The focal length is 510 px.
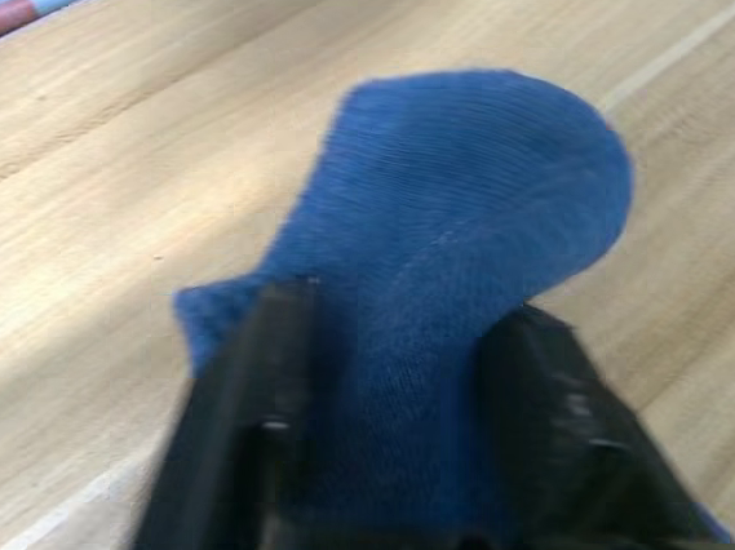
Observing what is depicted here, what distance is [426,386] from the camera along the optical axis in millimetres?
79

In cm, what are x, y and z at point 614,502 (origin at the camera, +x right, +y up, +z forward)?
(3.0, -2.8, 6.3)

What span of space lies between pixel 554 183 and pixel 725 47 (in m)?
0.15

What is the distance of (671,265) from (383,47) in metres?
0.12

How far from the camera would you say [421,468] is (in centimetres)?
7.7

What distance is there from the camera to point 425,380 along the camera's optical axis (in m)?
0.08

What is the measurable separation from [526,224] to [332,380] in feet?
0.14

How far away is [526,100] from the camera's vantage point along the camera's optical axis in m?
0.10

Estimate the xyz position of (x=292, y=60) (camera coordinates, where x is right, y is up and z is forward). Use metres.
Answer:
(-0.027, 0.076, 0.181)

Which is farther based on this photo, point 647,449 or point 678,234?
point 678,234

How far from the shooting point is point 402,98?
10.5 centimetres

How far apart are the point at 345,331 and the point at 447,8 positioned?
6.32 inches

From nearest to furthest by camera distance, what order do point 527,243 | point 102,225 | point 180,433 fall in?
1. point 180,433
2. point 527,243
3. point 102,225

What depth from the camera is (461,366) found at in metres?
0.08

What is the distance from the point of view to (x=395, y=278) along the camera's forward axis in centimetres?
8.9

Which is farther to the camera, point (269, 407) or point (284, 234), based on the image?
point (284, 234)

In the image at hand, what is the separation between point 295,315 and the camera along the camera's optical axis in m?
0.08

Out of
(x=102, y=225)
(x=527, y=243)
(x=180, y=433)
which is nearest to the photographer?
(x=180, y=433)

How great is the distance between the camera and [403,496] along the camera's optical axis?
0.08 metres

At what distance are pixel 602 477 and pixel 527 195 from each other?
4.8 centimetres

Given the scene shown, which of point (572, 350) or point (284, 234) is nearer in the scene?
point (572, 350)

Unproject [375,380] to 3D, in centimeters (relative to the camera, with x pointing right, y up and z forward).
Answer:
(0.1, -1.7, 8.1)

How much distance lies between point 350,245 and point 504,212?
0.03 metres
